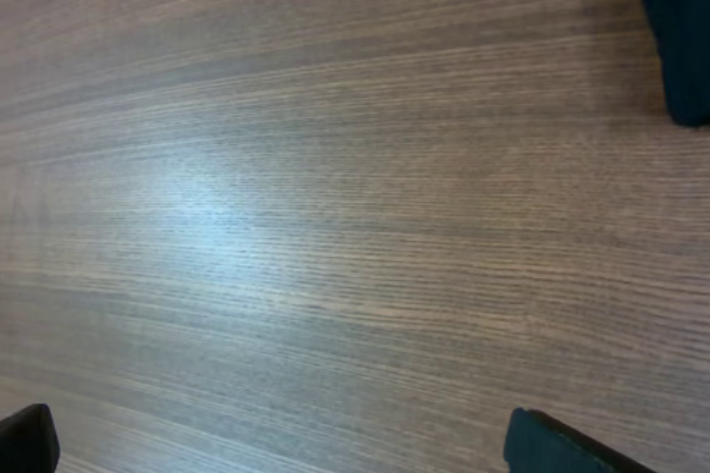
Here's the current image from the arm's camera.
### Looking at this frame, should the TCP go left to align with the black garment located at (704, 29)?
Nope

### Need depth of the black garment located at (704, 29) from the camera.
0.182 metres

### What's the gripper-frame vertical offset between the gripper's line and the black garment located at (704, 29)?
0.077 metres up

